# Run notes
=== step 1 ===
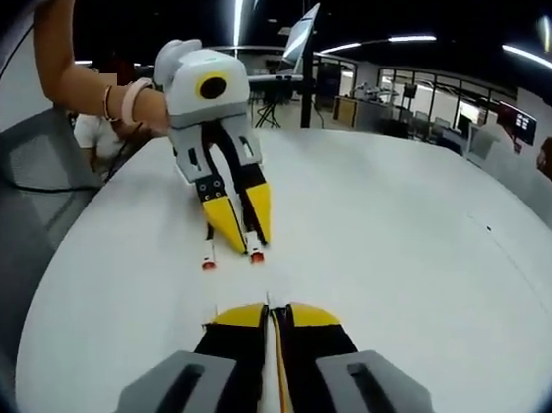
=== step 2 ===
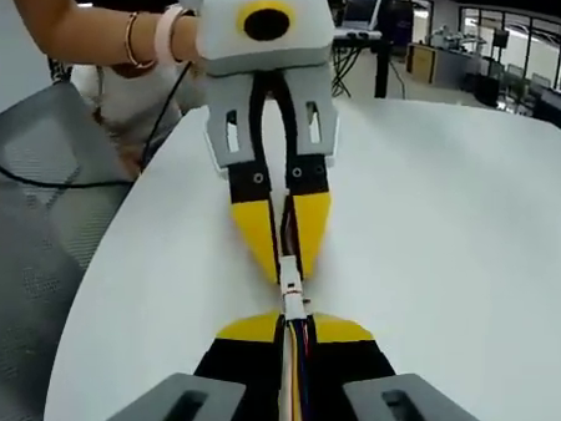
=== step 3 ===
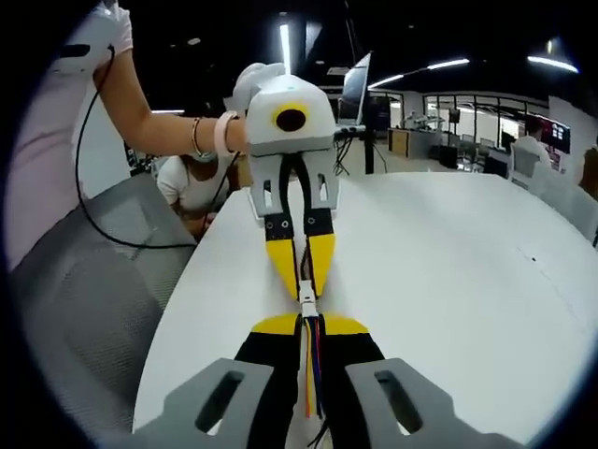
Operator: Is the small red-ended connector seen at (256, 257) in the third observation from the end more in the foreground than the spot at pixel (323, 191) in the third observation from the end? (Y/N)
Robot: Y
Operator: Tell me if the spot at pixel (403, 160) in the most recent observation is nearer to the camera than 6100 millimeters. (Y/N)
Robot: Y
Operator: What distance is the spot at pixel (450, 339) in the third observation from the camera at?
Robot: 129 millimeters
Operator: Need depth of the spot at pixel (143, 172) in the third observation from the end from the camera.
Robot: 295 millimeters
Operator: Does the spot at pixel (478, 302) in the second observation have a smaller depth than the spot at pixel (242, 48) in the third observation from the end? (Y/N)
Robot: Y
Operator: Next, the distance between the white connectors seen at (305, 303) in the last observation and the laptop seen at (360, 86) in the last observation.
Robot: 631 millimeters
